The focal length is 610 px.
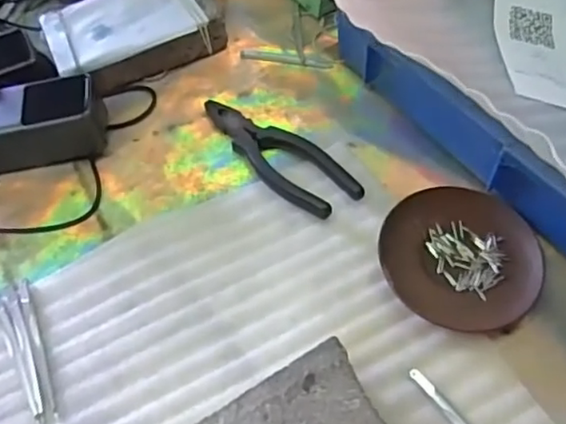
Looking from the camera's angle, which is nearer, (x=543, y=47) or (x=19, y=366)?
(x=19, y=366)

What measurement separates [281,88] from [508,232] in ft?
0.791

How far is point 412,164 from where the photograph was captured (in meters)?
0.517

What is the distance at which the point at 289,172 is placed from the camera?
1.672 feet

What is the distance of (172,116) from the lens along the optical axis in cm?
55.2

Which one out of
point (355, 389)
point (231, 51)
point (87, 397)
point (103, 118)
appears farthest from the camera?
point (231, 51)

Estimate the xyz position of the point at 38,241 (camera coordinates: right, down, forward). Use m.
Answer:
(-0.194, 0.023, 0.486)

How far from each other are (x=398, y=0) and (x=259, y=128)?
6.81 inches

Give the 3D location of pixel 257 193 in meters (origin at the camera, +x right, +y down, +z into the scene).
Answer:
(-0.021, -0.016, 0.502)

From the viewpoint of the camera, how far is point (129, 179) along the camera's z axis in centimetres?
51.8

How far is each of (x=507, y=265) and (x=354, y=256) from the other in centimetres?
11.3

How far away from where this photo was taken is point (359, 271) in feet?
1.513

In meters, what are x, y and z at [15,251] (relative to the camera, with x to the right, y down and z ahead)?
(-0.211, 0.031, 0.482)

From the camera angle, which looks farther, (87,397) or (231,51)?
(231,51)

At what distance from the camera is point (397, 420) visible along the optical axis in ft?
1.335

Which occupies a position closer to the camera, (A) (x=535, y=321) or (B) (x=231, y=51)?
(A) (x=535, y=321)

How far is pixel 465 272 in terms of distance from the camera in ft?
1.489

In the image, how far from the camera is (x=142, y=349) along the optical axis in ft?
1.440

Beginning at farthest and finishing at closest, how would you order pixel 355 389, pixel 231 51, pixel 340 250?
pixel 231 51
pixel 340 250
pixel 355 389

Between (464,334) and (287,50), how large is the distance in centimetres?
31.6

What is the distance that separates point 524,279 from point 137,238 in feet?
0.970

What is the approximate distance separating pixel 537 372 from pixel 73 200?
0.380 m

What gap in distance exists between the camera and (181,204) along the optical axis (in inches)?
19.75
